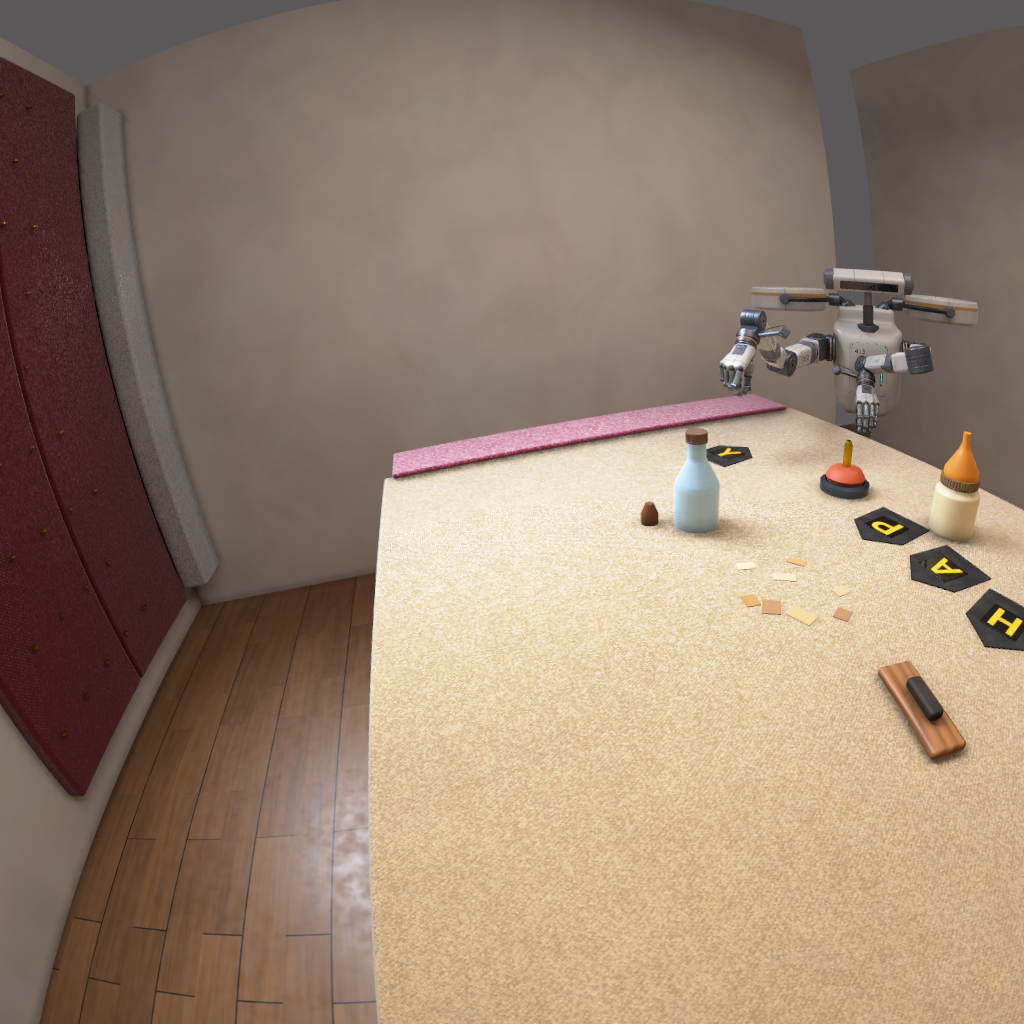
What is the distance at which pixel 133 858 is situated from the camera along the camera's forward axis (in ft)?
3.402

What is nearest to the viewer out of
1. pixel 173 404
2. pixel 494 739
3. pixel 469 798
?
pixel 469 798

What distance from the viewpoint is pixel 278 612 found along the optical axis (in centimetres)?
225.4

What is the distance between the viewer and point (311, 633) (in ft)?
6.812

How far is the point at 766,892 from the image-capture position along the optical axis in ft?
1.141

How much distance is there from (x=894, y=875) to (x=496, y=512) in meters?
1.004

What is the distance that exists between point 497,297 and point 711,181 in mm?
1209

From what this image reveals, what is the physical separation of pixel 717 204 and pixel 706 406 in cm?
121.9

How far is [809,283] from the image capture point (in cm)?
233.9

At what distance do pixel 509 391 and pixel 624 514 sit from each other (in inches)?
52.86

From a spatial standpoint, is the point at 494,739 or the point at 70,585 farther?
the point at 70,585

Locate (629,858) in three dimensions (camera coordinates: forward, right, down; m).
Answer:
(0.415, 0.110, 0.325)

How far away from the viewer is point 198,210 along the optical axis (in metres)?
1.703

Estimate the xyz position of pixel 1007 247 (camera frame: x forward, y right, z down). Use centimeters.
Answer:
(167.0, 263.1, -140.5)

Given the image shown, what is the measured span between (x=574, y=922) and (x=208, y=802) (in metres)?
1.437

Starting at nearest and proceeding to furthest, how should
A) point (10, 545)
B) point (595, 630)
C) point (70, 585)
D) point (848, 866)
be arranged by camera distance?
point (848, 866) < point (595, 630) < point (10, 545) < point (70, 585)

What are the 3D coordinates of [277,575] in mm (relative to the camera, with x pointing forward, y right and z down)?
(2404, -1146, 310)

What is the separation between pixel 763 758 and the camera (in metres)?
0.489

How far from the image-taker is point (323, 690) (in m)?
1.739

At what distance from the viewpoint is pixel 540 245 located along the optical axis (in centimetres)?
206.3

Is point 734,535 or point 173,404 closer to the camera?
point 734,535

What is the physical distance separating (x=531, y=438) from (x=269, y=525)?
1.416 metres

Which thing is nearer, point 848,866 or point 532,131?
point 848,866
